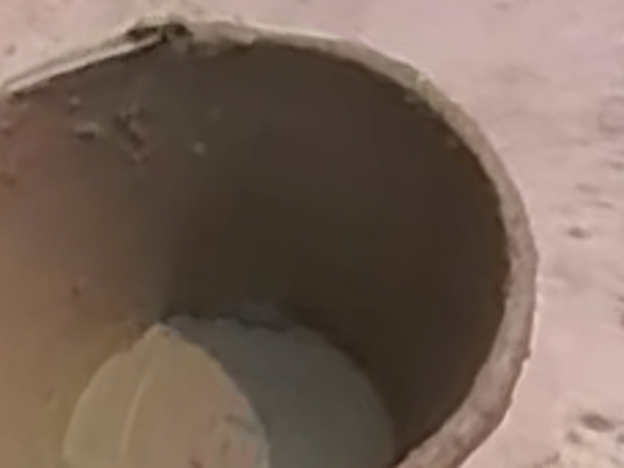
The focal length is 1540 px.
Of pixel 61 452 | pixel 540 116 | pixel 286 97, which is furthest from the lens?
pixel 540 116

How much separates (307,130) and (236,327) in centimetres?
14.1

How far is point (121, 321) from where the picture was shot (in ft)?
2.46

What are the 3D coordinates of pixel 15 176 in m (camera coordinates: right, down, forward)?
(-0.127, -0.025, 0.660)

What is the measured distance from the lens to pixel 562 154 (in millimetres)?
834

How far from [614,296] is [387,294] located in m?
0.13

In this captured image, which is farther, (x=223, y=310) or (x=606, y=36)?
(x=606, y=36)

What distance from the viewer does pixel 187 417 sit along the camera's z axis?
740 millimetres

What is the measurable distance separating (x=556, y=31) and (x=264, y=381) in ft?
0.88

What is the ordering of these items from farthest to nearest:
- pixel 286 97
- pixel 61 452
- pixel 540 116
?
pixel 540 116
pixel 61 452
pixel 286 97

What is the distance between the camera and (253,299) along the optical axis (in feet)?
2.50

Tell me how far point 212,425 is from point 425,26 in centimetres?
27.9

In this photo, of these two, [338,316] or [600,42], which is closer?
[338,316]

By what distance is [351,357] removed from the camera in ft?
2.48

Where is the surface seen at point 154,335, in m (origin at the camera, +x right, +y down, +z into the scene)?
(-0.077, 0.050, 0.759)

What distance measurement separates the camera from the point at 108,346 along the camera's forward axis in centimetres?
74.9

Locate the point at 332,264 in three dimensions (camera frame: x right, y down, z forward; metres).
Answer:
(0.010, 0.014, 0.724)

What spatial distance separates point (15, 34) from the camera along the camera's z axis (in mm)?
877

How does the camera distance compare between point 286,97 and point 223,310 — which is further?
point 223,310

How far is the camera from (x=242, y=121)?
2.247ft

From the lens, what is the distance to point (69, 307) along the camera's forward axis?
0.72 m

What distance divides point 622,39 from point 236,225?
0.898ft

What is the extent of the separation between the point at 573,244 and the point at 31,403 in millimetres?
291
